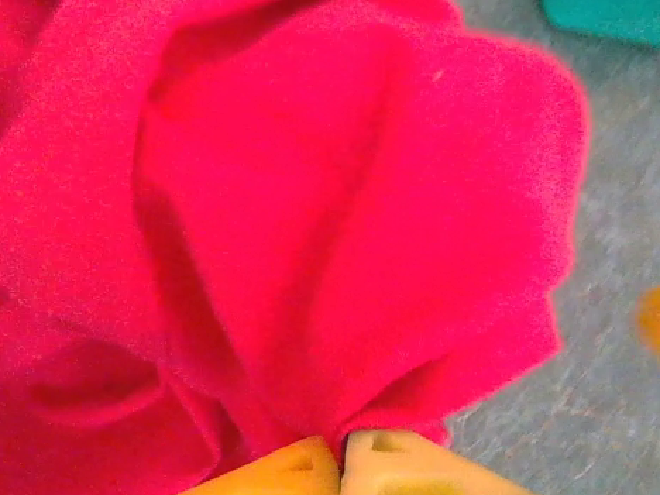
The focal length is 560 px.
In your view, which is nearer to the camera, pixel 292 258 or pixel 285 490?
pixel 285 490

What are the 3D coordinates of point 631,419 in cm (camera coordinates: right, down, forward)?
(23.0, 13.2, 42.0)

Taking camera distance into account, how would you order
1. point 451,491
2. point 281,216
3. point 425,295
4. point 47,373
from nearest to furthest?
point 451,491 < point 425,295 < point 281,216 < point 47,373

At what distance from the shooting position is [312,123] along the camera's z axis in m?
0.113

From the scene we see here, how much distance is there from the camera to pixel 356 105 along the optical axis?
0.357 feet

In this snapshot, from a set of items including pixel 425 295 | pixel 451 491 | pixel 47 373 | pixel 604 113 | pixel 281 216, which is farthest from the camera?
pixel 604 113

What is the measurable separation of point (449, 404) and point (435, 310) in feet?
0.053

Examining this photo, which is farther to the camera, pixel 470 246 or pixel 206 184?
pixel 206 184

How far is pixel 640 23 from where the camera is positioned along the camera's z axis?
0.334 m

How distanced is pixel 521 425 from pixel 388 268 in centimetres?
28.9

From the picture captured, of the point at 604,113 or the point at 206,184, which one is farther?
the point at 604,113

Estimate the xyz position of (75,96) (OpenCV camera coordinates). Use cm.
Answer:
(-5.6, -3.3, 12.1)

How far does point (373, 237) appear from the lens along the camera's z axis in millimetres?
98

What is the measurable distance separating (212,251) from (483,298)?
2.25 inches

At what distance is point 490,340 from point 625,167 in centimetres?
38.8

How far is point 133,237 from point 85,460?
0.280 ft

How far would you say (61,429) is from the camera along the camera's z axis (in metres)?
0.169

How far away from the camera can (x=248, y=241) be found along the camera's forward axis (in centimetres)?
11.5

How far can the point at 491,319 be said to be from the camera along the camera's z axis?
0.089 m

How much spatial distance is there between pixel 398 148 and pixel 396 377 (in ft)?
0.130

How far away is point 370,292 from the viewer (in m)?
0.096

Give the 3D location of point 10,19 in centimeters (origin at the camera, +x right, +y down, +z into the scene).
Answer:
(-9.9, -7.1, 17.1)

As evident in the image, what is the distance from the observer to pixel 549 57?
361mm
